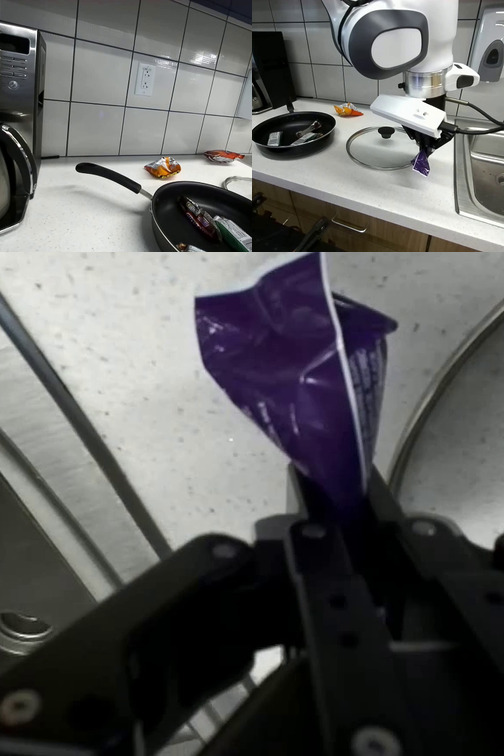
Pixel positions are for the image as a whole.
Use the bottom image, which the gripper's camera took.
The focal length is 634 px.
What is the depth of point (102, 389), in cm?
25.0
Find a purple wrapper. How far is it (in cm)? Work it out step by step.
Position in the image: (276, 348)
Opposite edges: (254, 423), (374, 310)
Size in the image = √((374 - 254)² + (423 - 310)²) = 165 px
Real size ≈ 3.7 cm
Depth = focal length · real size / size in the image = 634 · 3.7 / 165 = 14.2 cm
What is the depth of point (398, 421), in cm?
26.0
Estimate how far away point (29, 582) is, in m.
0.490
